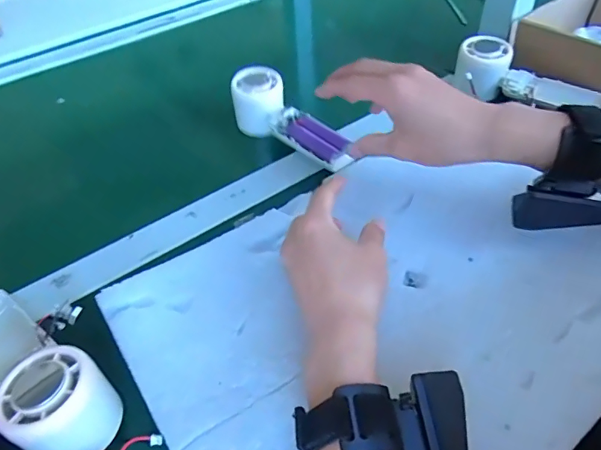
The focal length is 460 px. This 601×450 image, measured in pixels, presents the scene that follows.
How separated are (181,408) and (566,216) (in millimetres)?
311

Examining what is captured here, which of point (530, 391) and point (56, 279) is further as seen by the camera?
point (56, 279)

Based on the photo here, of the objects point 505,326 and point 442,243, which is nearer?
point 505,326

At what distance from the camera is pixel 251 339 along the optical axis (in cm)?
33.3

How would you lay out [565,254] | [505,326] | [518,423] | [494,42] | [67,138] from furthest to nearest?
[67,138] → [494,42] → [565,254] → [505,326] → [518,423]

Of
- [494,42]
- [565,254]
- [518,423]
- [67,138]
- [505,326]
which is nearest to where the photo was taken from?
[518,423]

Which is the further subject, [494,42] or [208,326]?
[494,42]

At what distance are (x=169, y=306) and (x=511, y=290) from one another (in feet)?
0.86

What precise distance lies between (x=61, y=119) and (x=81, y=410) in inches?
28.23

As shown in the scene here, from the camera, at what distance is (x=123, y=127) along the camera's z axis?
2.884 feet

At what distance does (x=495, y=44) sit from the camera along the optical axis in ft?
1.71

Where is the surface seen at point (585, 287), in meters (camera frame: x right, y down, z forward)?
(0.213, 0.047, 0.343)

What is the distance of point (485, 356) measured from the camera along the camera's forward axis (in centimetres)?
31.3

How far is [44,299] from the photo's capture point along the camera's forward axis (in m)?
0.38

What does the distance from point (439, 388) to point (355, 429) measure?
6.4 centimetres

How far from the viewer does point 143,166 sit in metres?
0.93

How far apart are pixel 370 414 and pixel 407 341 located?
0.332 ft

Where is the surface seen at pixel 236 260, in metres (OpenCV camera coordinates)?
(-0.053, 0.029, 0.381)

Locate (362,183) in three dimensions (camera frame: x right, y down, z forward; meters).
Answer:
(0.059, -0.040, 0.435)

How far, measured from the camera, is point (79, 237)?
94.0 cm

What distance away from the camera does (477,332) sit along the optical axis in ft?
1.07

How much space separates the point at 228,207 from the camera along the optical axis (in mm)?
441

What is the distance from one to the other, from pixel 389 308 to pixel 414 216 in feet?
0.35
